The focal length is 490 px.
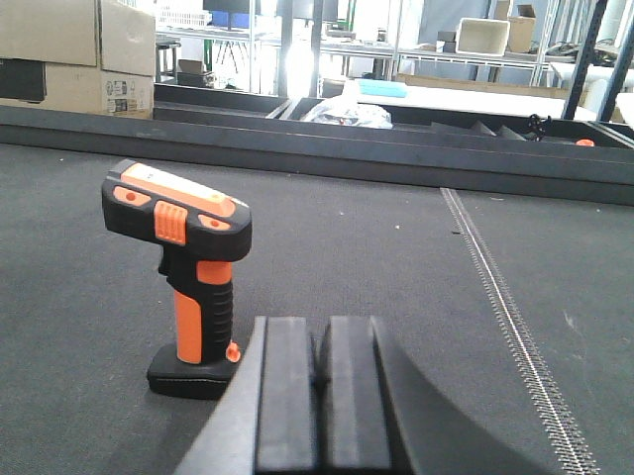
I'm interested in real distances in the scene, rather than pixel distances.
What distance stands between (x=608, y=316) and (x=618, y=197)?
441 millimetres

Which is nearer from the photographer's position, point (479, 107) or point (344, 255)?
point (344, 255)

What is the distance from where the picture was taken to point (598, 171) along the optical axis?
895 millimetres

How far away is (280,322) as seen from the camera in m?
0.112

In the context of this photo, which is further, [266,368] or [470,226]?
[470,226]

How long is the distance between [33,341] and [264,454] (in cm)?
46.4

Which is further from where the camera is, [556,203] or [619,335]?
[556,203]

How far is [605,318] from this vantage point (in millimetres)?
560

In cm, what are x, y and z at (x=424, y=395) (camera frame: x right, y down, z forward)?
(2.0, 3.1, 8.7)

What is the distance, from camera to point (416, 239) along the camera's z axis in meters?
0.716

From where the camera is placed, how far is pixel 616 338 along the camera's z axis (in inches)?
20.67

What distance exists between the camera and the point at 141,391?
1.346ft

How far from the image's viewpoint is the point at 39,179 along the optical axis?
0.837 meters

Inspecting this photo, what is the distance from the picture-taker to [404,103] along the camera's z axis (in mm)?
2053

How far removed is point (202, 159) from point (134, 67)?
303 millimetres

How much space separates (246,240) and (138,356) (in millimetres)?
180

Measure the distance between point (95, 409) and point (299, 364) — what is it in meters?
0.357

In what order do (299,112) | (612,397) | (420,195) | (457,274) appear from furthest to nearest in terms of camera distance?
(299,112) > (420,195) > (457,274) > (612,397)

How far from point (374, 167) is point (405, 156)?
61mm

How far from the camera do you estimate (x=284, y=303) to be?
21.40 inches

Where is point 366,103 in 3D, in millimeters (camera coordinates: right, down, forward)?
(213, -484, 2003)

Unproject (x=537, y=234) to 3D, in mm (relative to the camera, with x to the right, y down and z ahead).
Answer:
(348, 19, 767)

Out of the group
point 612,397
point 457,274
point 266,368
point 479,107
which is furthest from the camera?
point 479,107
